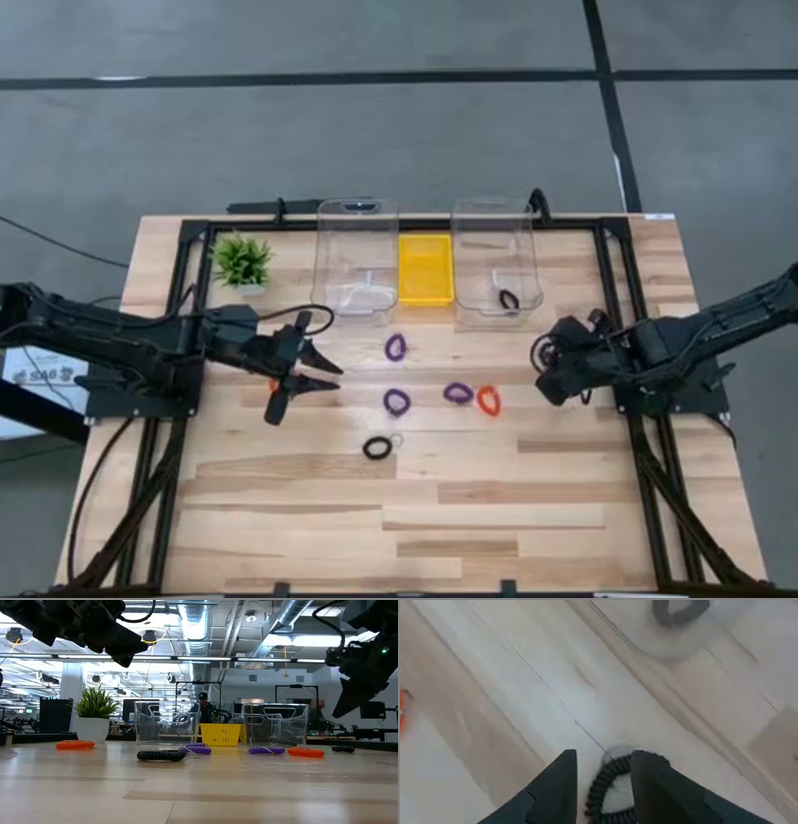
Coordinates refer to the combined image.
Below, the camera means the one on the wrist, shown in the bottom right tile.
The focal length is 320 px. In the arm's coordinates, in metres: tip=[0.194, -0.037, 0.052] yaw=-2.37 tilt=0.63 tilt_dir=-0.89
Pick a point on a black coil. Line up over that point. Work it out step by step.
Black coil: at (613, 795)
Going straight down, the gripper lands at: (585, 773)
Error right in the picture: about 0.014 m
Error up in the picture: about -0.011 m
Picture right, in the arm's axes = (cos(yaw), sin(yaw)) = (cos(-2.37), sin(-2.37)) = (-0.717, -0.697)
Picture up, in the arm's axes = (-sin(yaw), cos(yaw)) = (0.697, -0.717)
Move = error right * picture right + error up * picture up = 0.014 * (-0.717, -0.697) + (-0.011) * (0.697, -0.717) = (-0.018, -0.002) m
Target = tip + move = (0.194, -0.037) + (-0.018, -0.002) = (0.176, -0.039) m
Length of the move = sqrt((-0.018)^2 + (-0.002)^2) = 0.018 m
Already lined up (within 0.02 m)? 0.018 < 0.02, so yes
